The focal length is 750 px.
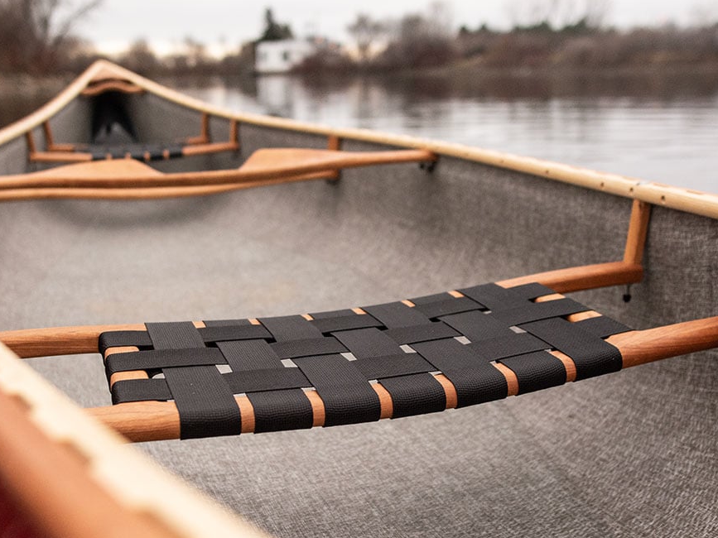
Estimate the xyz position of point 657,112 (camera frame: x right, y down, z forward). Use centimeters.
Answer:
(605, -316, 1538)

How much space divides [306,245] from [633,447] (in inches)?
75.4

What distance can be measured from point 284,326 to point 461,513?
55 centimetres

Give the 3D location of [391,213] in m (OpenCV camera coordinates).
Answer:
(0.12, -0.21, 2.91)

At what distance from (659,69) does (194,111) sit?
32.1m

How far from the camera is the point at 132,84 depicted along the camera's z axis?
6503 millimetres

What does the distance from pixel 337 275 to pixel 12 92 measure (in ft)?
102

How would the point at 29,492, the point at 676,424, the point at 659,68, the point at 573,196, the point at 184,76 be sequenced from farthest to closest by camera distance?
1. the point at 184,76
2. the point at 659,68
3. the point at 573,196
4. the point at 676,424
5. the point at 29,492

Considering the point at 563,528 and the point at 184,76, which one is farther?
the point at 184,76

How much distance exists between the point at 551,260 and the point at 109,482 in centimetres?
182

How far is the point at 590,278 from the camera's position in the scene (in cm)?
173

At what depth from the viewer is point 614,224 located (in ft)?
6.30

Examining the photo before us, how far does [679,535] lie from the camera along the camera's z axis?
1439 mm

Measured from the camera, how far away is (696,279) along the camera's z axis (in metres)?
1.69

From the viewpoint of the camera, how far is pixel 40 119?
4154 mm

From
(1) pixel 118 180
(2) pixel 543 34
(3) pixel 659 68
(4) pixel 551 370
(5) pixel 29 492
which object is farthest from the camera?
(2) pixel 543 34

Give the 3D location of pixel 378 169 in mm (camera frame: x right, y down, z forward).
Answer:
(75, -396, 2996)

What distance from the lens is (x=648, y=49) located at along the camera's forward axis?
32551 mm

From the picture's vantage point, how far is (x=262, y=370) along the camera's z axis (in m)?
1.32

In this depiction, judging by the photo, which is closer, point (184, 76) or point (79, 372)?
point (79, 372)

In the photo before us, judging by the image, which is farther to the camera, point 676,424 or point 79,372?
point 79,372

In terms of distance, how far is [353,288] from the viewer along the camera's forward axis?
277cm

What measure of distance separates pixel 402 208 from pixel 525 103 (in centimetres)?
1735
